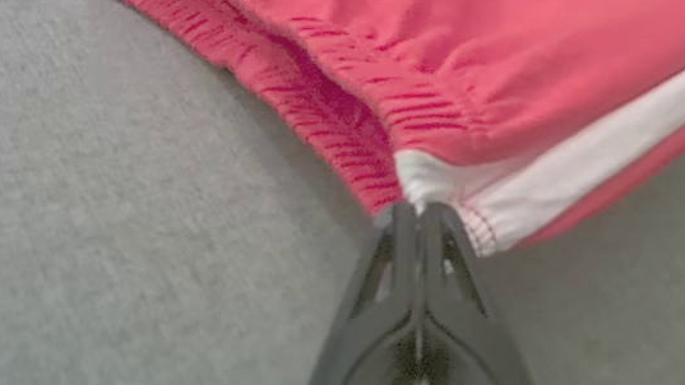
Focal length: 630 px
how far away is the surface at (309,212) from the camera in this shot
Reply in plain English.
From where the picture was taken, the surface at (309,212) is about 17.0 centimeters away.
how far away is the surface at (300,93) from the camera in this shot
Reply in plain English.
From where the picture was taken, the surface at (300,93) is about 17.5 centimeters away.
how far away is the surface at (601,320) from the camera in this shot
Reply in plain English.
From where the picture was taken, the surface at (601,320) is about 17.3 centimeters away.
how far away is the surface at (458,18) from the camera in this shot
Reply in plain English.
From where the picture was taken, the surface at (458,18) is about 16.9 centimeters away.
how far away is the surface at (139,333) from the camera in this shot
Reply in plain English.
From where the picture was taken, the surface at (139,333) is about 14.0 centimeters away.
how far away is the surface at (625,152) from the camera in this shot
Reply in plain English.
From where the picture was taken, the surface at (625,152) is about 13.3 centimeters away.
